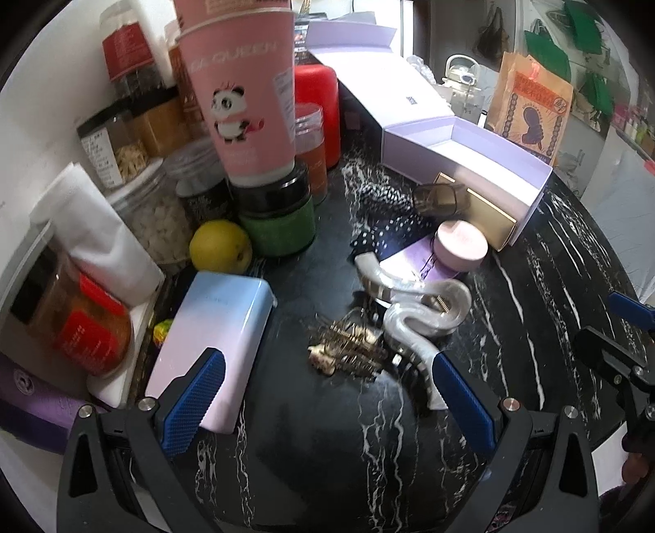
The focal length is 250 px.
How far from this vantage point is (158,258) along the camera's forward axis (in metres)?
0.211

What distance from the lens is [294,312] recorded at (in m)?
0.207

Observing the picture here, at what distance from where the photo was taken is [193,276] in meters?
0.236

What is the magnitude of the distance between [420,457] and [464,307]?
0.108m

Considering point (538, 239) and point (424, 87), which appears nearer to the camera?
point (538, 239)

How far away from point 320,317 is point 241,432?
0.365ft

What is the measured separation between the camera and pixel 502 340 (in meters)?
0.175

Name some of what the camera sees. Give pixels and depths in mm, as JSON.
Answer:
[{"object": "pastel blue-pink box", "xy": [221, 332], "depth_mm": 162}, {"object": "pink round tin", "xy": [461, 246], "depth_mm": 192}, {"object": "gold hair clip", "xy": [348, 349], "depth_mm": 156}, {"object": "black marble table", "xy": [369, 451], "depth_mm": 138}, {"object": "flat purple case", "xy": [414, 260], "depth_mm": 212}, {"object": "pearly S-shaped clip", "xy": [422, 324], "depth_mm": 157}]

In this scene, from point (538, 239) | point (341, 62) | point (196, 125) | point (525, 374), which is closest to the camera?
point (525, 374)

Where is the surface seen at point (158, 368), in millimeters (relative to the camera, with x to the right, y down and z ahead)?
(-122, 66, 144)

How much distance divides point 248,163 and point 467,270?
7.83 inches

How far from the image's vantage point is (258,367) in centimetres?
17.9

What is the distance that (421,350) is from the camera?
0.477 feet

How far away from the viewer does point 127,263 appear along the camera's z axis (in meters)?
0.156

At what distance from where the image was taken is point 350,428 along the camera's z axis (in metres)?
0.149

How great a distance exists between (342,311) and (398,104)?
345mm

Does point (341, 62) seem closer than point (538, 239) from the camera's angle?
No

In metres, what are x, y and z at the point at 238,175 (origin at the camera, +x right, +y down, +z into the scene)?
(-0.069, -0.080, 0.177)
